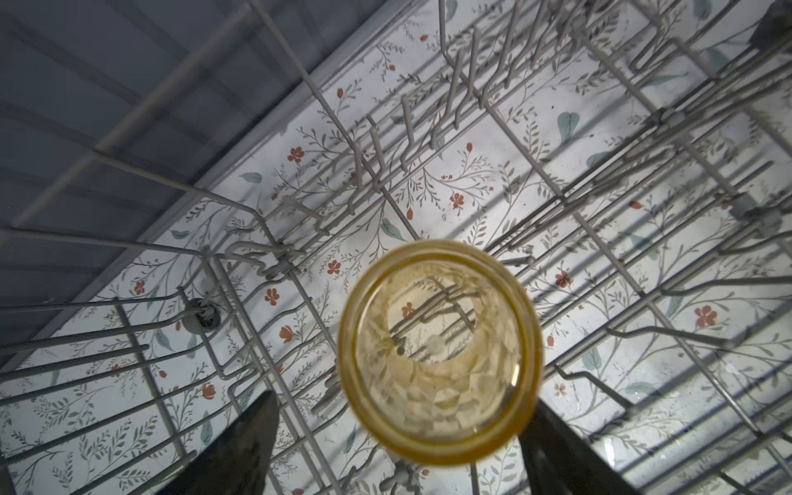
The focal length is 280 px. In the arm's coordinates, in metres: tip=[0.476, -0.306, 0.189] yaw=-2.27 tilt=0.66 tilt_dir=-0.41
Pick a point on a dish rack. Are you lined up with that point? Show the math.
Dish rack: at (540, 31)
Spot straight below the gripper: (394, 408)
Offset right in the image ≈ 0.111 m
Offset up in the image ≈ 0.270 m
Image right, in the arm's axes = (cos(yaw), sin(yaw)) = (cos(-2.27), sin(-2.27)) = (-0.644, -0.765)
Image up, in the arm's axes = (-sin(yaw), cos(yaw)) = (0.765, -0.644)
Move = offset right × image right + offset up × image up = 0.111 × (-0.644, -0.765) + 0.270 × (0.765, -0.644) = (0.135, -0.259) m
Goal = tip + move = (0.476, -0.306) + (0.135, -0.259) = (0.611, -0.565) m
Distance to move = √(0.135² + (-0.259)²) = 0.292 m
Lined up (within 0.02 m)? 0.292 ≥ 0.02, so no
